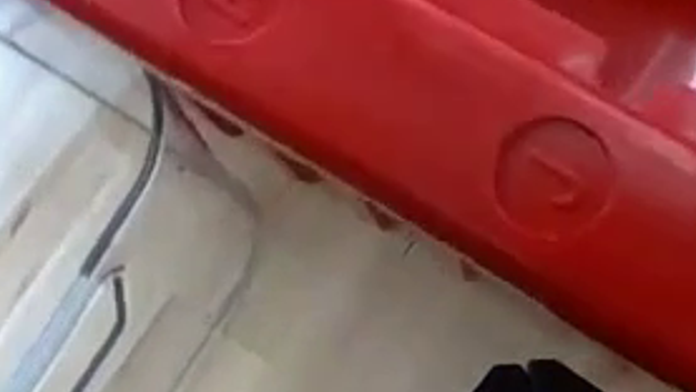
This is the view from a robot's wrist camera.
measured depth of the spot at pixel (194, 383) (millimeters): 274
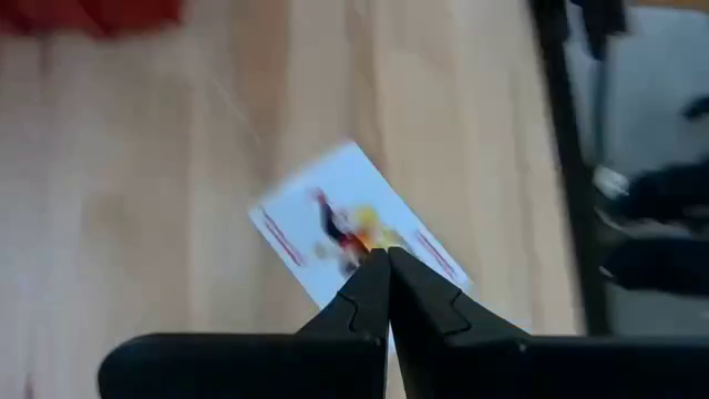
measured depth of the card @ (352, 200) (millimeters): 170
